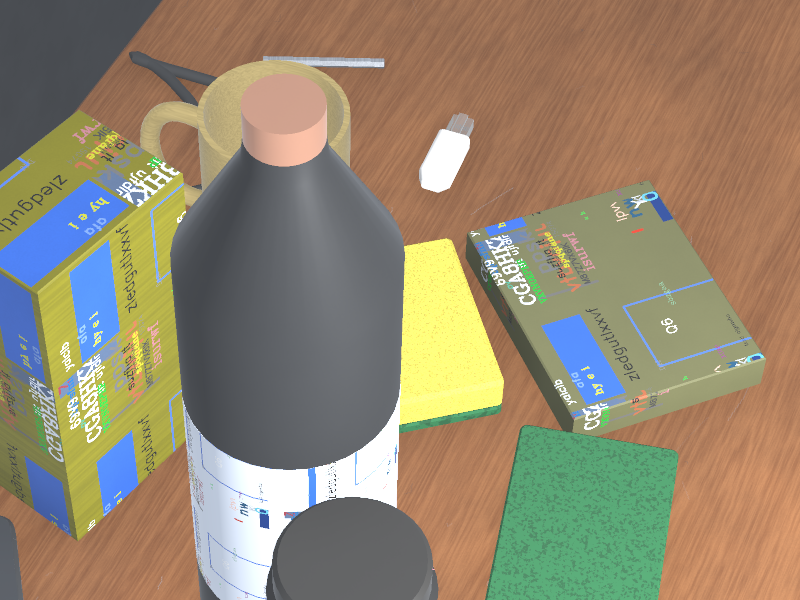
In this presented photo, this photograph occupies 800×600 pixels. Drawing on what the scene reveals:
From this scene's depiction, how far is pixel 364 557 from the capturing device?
832mm

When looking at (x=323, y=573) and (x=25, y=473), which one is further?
(x=25, y=473)

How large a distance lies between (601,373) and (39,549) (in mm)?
280

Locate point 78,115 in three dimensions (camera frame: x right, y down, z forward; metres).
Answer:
(-0.139, -0.079, 0.937)

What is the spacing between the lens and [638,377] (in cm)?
105.1

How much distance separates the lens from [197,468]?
0.882 metres

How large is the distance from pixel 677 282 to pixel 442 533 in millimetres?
184

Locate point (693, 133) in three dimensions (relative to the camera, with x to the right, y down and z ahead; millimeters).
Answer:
(160, -91, 1188)

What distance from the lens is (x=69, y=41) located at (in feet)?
6.412

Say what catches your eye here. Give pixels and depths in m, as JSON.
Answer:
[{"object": "bottle", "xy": [284, 337], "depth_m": 0.786}]

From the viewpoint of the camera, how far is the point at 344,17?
1.242 meters

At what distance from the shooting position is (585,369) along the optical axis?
1.054 meters

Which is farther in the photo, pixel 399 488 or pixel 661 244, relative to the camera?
pixel 661 244

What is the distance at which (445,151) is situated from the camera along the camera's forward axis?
115.9cm

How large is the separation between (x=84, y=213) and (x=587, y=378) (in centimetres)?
27.7

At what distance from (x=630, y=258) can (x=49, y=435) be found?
12.53 inches

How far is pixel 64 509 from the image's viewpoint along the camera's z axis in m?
0.994

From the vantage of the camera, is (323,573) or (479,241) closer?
(323,573)
